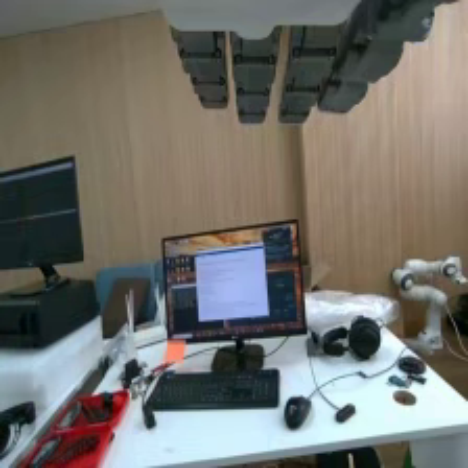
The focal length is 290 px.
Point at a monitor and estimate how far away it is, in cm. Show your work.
Location: (178, 297)
Edge pixels: (166, 289), (301, 276)
Apparent size = √((301 − 166)² + (289 − 276)²) = 136 px
True size ≈ 52.0 cm
Distance = focal length × true size ÷ apparent size = 290 × 52.0 ÷ 136 = 110.9 cm
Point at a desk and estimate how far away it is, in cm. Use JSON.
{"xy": [189, 427], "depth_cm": 82.9}
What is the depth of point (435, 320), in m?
2.42
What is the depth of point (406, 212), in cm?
258.9
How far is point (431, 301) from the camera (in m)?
2.40
